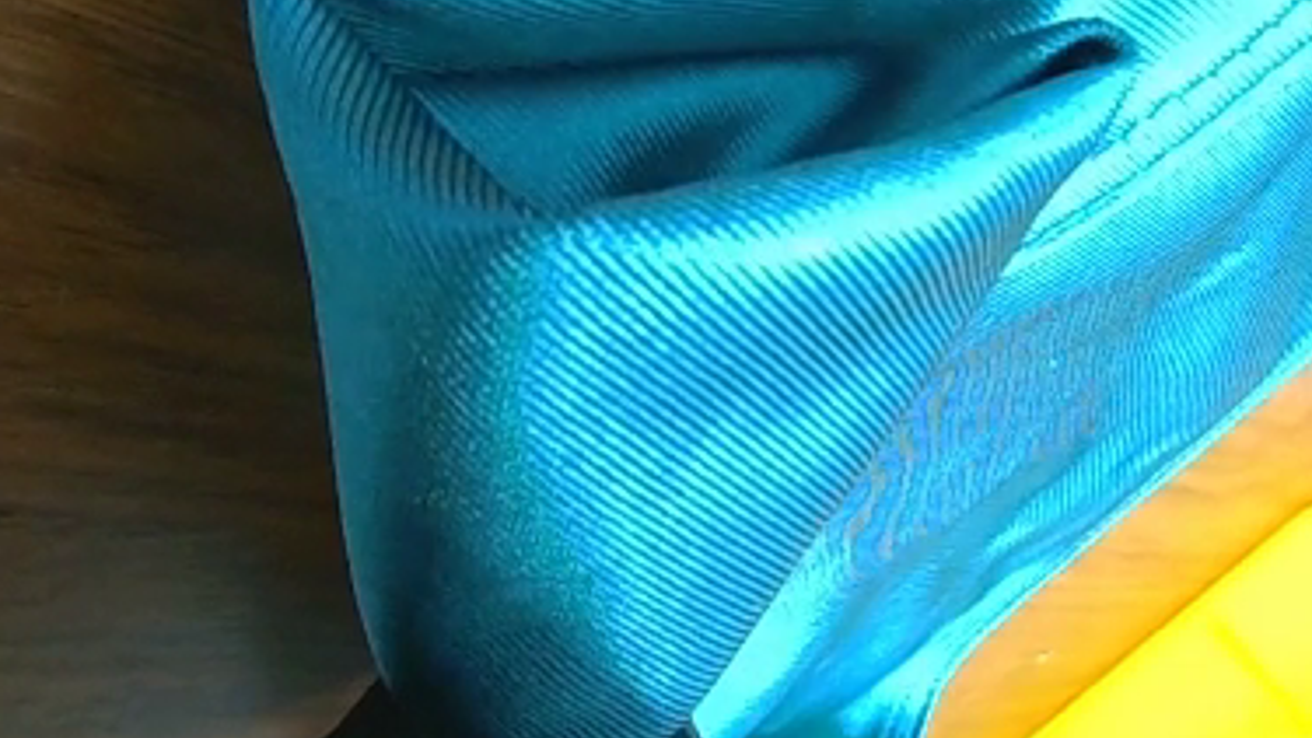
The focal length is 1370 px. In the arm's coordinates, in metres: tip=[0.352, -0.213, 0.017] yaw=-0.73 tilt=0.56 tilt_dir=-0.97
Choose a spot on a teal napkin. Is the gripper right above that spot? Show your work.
Teal napkin: pixel (781, 257)
Going straight down, the gripper lands at: (509, 595)
Gap right in the picture: about 0.010 m
Gap up in the picture: about 0.072 m
Picture right, in the arm's axes = (cos(yaw), sin(yaw)) = (cos(-0.73), sin(-0.73)) = (0.745, -0.667)
Picture up, in the arm's axes = (-sin(yaw), cos(yaw)) = (0.667, 0.745)
Move = gap right * picture right + gap up * picture up = 0.010 * (0.745, -0.667) + 0.072 * (0.667, 0.745) = (0.055, 0.047) m
Goal = tip + move = (0.352, -0.213) + (0.055, 0.047) = (0.407, -0.166) m
Length of the move = sqrt(0.055^2 + 0.047^2) = 0.072 m
Lined up (within 0.02 m)? 0.072 >= 0.02, so no
